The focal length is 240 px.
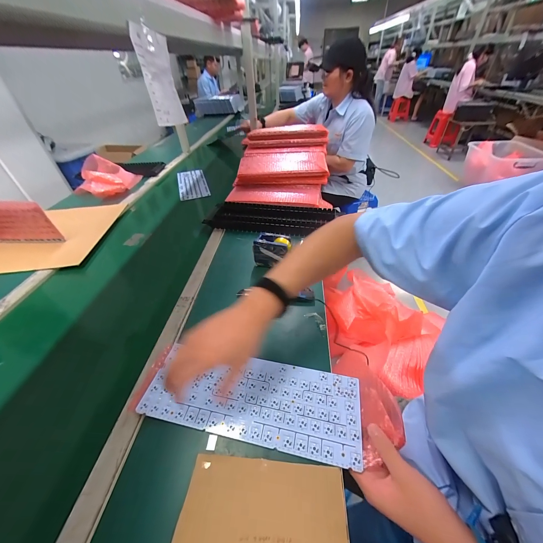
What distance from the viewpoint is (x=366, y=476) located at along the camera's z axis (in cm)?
31.2

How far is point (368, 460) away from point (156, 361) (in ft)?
1.240

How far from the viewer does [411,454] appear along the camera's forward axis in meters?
0.402

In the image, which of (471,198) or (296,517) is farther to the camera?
(296,517)

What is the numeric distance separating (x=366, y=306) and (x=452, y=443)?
1014mm

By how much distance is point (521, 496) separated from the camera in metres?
0.224

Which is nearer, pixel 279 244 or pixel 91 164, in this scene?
pixel 279 244

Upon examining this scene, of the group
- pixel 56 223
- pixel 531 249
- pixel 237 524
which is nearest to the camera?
pixel 531 249

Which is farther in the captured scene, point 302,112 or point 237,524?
point 302,112

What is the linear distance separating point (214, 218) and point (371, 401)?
65.3 centimetres

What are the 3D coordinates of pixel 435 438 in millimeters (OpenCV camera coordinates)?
(221, 225, 317)

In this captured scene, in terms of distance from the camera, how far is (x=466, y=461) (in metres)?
0.305

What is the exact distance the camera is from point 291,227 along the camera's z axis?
2.388 ft

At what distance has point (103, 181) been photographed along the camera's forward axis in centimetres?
99.2

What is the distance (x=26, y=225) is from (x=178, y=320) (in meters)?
0.645

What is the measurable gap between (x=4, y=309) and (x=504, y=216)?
3.005 feet

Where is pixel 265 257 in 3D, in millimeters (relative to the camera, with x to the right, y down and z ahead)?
(-16, -37, 608)

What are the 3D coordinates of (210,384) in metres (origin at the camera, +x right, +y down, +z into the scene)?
(-0.105, 0.194, 0.404)

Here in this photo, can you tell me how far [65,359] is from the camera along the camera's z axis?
666 millimetres

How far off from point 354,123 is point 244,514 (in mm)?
1464

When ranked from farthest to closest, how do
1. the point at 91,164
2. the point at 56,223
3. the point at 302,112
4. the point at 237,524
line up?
the point at 302,112, the point at 91,164, the point at 56,223, the point at 237,524

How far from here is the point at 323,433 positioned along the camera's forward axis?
347 millimetres

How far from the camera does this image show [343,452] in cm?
32.9
